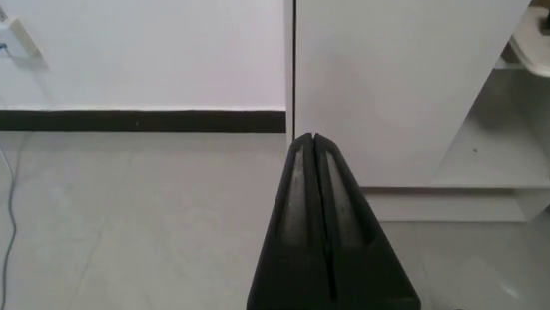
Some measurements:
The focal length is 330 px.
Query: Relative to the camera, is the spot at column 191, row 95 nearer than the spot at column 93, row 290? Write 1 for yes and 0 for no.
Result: 0
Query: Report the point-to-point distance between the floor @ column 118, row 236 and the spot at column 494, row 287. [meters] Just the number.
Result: 0.65
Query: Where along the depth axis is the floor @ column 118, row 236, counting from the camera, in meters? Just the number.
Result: 0.59
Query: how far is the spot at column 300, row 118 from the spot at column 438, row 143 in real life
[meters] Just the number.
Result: 0.19
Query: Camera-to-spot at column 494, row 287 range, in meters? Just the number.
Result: 0.51
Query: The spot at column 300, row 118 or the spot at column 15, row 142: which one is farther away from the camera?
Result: spot at column 15, row 142
